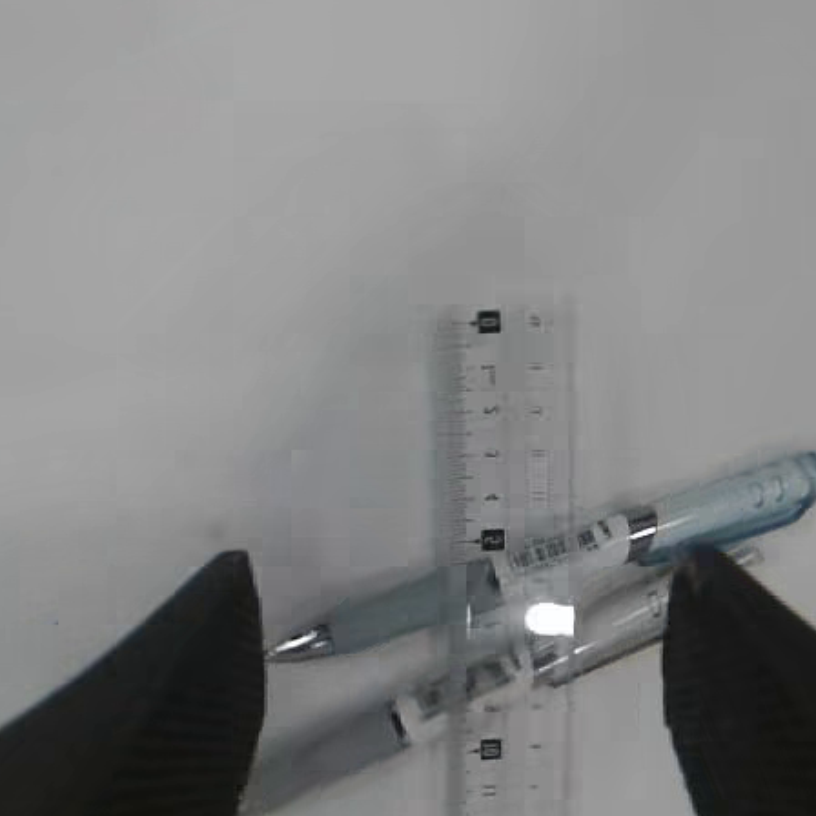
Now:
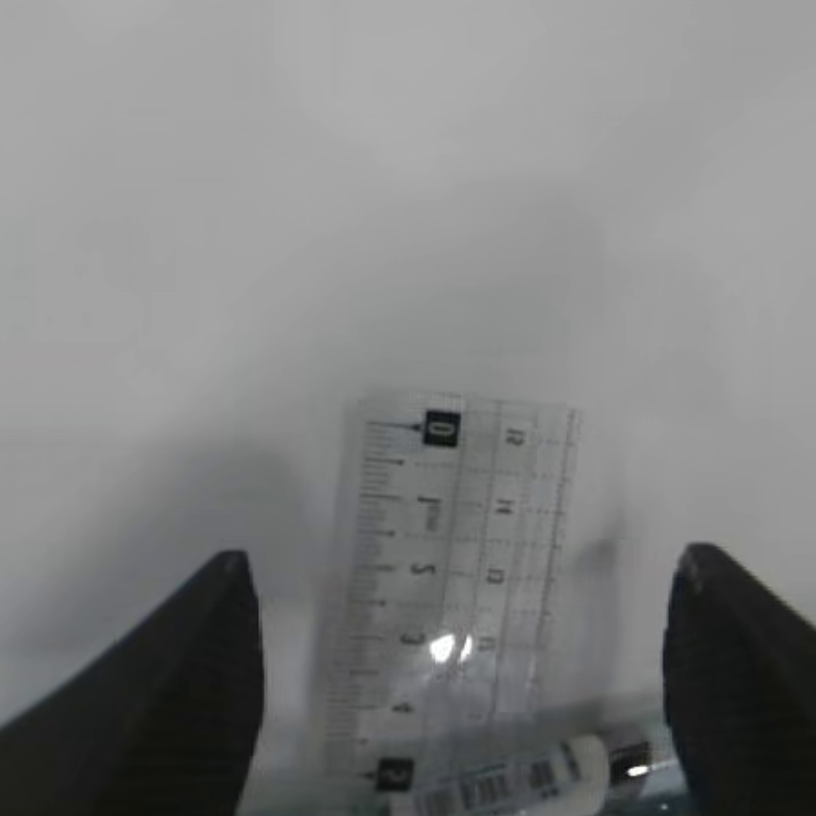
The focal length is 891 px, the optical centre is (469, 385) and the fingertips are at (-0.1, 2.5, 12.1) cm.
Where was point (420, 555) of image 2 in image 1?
[488, 402]
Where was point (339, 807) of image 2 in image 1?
[461, 563]
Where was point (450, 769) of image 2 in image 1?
[527, 537]
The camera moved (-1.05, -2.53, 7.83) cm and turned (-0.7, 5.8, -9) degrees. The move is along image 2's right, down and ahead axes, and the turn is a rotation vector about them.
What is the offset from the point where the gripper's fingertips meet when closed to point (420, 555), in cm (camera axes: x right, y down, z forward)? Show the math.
Match in image 1: (488, 402)
Lens distortion: small
Corrected for the turn = (488, 402) rotated by (0.7, -5.8, 9) degrees = (396, 387)
Disparity in y = 387 - 555 = -168 px
Pixels from centre = 387 - 385 = 2 px
Depth = (focal length × move down - pixels from centre × move ahead) / disparity = (891 × (-2.53) - 2 × 7.83) / (-168) = (-2254.23 - 15.66) / (-168) = -2269.89 / (-168) = 13.5 cm
Right of the camera = (x - centre x) × depth / focal length = (420 - 469) × 13.5 / 891 = -0.7 cm
Down from the camera = (y - centre y) × depth / focal length = (555 - 385) × 13.5 / 891 = 2.6 cm
Offset = (right, down, depth) - fingertips = (-0.7, 2.6, 13.5) - (-0.1, 2.5, 12.1) = (-0.6, 0.1, 1.4) cm
Between the fingers? maybe
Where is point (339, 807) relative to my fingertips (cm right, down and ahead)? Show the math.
Match in image 1: (461, 563)
Lens distortion: small
Corrected for the turn = (461, 563) rotated by (0.7, -5.8, 9) degrees = (344, 542)
Disparity in y = 542 - 807 = -265 px
Pixels from centre = 542 - 385 = 157 px
Depth = (focal length × move down - pixels from centre × move ahead) / disparity = (891 × (-2.53) - 157 × 7.83) / (-265) = (-2254.23 - 1229.31) / (-265) = -3483.54 / (-265) = 13.1 cm
Right of the camera = (x - centre x) × depth / focal length = (339 - 469) × 13.1 / 891 = -1.9 cm
Down from the camera = (y - centre y) × depth / focal length = (807 - 385) × 13.1 / 891 = 6.2 cm
Offset = (right, down, depth) - fingertips = (-1.9, 6.2, 13.1) - (-0.1, 2.5, 12.1) = (-1.8, 3.7, 1.0) cm
Between the fingers? no
